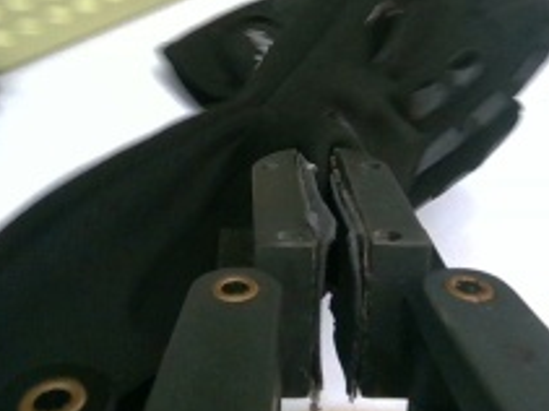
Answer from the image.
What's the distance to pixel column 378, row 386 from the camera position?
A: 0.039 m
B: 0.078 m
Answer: B
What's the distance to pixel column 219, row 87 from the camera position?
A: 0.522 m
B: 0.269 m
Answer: B
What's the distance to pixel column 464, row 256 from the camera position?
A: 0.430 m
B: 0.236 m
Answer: B
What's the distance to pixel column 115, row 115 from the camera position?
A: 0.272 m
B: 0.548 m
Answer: A
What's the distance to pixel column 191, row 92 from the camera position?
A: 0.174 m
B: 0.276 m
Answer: B
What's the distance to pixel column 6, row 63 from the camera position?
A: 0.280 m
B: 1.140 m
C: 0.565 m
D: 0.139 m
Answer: A
